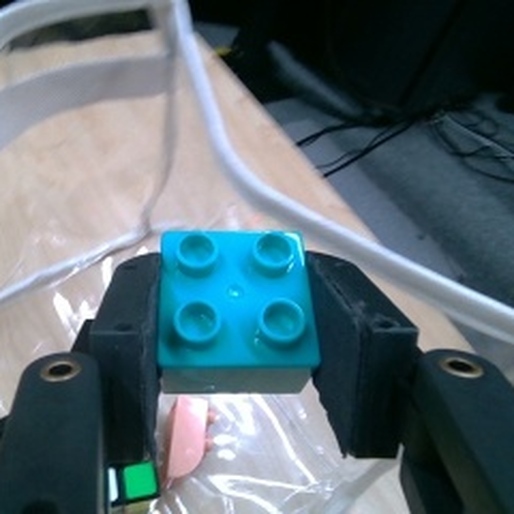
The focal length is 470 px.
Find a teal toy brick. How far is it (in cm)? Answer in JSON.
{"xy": [234, 300], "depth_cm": 9.7}
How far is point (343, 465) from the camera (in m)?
0.302
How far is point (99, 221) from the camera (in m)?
0.384
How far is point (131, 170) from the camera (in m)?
0.423
